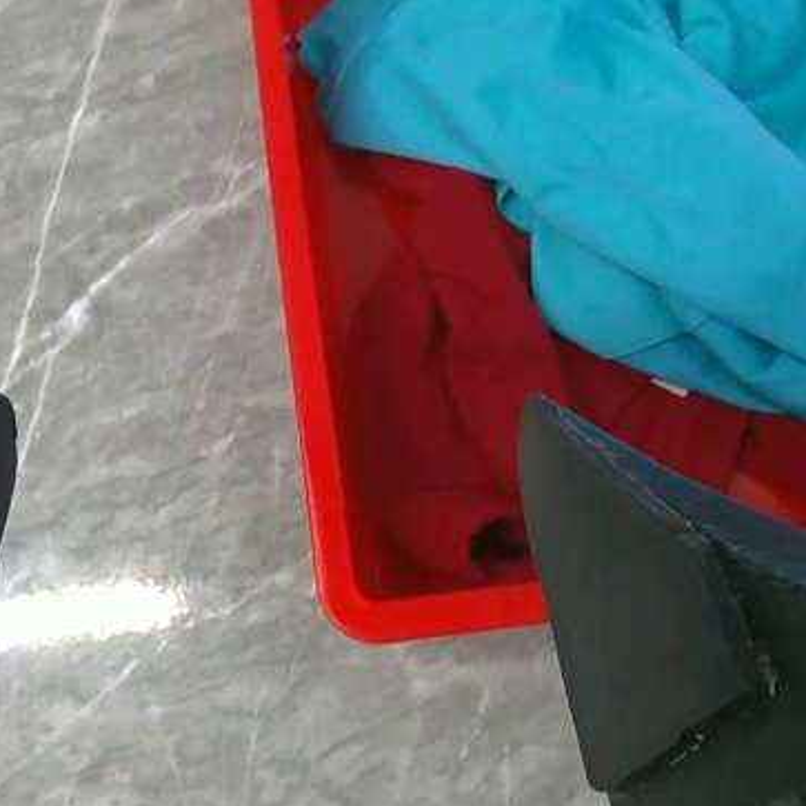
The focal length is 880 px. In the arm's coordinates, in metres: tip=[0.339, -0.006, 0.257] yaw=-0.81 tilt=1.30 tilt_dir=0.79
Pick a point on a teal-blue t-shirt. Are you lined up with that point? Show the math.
Teal-blue t-shirt: pixel (653, 140)
Going straight down, the gripper lands at: (348, 565)
Gap right in the picture ~ 0.134 m
Gap up in the picture ~ 0.176 m
Picture right, in the arm's axes = (cos(yaw), sin(yaw)) = (cos(-0.81), sin(-0.81)) = (0.689, -0.724)
Picture up, in the arm's axes = (-sin(yaw), cos(yaw)) = (0.724, 0.689)
Move = gap right * picture right + gap up * picture up = 0.134 * (0.689, -0.724) + 0.176 * (0.724, 0.689) = (0.220, 0.024) m
Target = tip + move = (0.339, -0.006) + (0.220, 0.024) = (0.559, 0.018) m
Length of the move = sqrt(0.220**2 + 0.024**2) = 0.221 m
Lined up (within 0.02 m)? 0.221 >= 0.02, so no
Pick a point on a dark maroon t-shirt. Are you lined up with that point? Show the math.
Dark maroon t-shirt: pixel (454, 340)
Going straight down, the gripper lands at: (348, 565)
Gap right in the picture ~ 0.045 m
Gap up in the picture ~ 0.101 m
Picture right, in the arm's axes = (cos(yaw), sin(yaw)) = (cos(-0.81), sin(-0.81)) = (0.689, -0.724)
Picture up, in the arm's axes = (-sin(yaw), cos(yaw)) = (0.724, 0.689)
Move = gap right * picture right + gap up * picture up = 0.045 * (0.689, -0.724) + 0.101 * (0.724, 0.689) = (0.104, 0.037) m
Target = tip + move = (0.339, -0.006) + (0.104, 0.037) = (0.443, 0.031) m
Length of the move = sqrt(0.104**2 + 0.037**2) = 0.110 m
Lined up (within 0.02 m)? 0.110 >= 0.02, so no
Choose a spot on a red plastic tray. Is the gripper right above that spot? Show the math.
Red plastic tray: pixel (287, 74)
Going straight down, the gripper lands at: (348, 565)
Gap right in the picture ~ -0.021 m
Gap up in the picture ~ 0.210 m
Picture right, in the arm's axes = (cos(yaw), sin(yaw)) = (cos(-0.81), sin(-0.81)) = (0.689, -0.724)
Picture up, in the arm's axes = (-sin(yaw), cos(yaw)) = (0.724, 0.689)
Move = gap right * picture right + gap up * picture up = -0.021 * (0.689, -0.724) + 0.210 * (0.724, 0.689) = (0.138, 0.160) m
Target = tip + move = (0.339, -0.006) + (0.138, 0.160) = (0.477, 0.154) m
Length of the move = sqrt(0.138**2 + 0.160**2) = 0.211 m
Lined up (within 0.02 m)? 0.211 >= 0.02, so no
